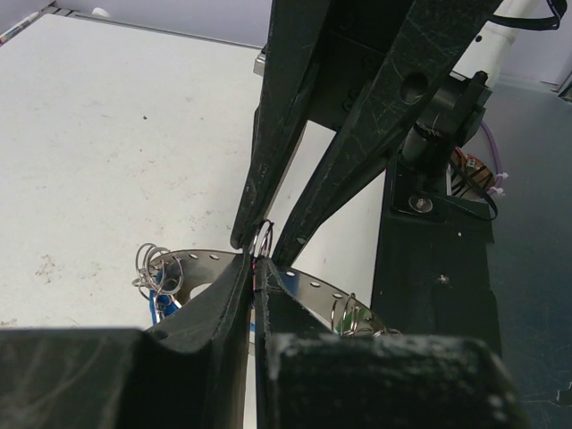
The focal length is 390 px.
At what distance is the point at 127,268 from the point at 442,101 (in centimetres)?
39.2

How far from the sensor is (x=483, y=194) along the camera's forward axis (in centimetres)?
52.2

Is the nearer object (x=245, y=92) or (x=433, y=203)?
(x=433, y=203)

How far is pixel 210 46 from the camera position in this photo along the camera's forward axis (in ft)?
2.356

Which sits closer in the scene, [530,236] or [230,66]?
[530,236]

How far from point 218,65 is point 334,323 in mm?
608

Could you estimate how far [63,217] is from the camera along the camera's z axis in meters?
0.453

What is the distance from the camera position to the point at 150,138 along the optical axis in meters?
0.551

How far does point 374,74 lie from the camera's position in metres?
0.144

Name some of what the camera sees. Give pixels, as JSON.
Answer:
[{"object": "keyring", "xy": [198, 257]}]

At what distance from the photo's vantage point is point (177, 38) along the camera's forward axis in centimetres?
72.5

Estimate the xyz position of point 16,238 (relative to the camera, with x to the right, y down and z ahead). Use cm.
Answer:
(-31.2, 2.7, 43.0)

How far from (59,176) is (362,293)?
41.0 centimetres

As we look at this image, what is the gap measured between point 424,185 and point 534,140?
23.3cm

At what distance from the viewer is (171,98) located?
2.001ft

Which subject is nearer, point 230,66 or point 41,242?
point 41,242

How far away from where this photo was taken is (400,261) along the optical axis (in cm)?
45.1

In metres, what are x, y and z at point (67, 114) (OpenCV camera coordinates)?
(-0.331, -0.151, 0.569)
